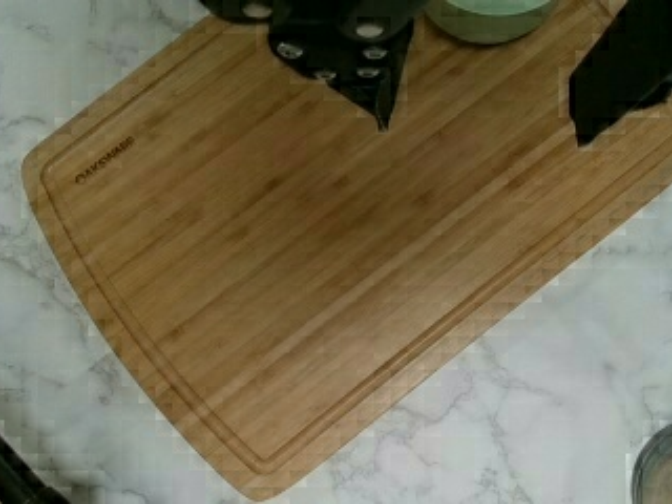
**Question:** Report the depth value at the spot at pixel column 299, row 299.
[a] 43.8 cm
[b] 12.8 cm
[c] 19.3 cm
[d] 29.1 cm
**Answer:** [a] 43.8 cm

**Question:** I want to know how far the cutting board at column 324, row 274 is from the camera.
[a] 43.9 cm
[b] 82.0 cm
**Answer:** [a] 43.9 cm

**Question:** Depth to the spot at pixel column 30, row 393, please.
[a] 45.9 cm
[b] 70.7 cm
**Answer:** [a] 45.9 cm

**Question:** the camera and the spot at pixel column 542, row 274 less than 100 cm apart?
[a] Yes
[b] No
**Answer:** [a] Yes

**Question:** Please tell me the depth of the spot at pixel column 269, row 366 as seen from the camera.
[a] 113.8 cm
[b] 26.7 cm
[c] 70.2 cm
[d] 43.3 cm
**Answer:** [d] 43.3 cm

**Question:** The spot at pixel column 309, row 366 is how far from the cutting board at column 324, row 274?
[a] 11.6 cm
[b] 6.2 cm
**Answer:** [b] 6.2 cm

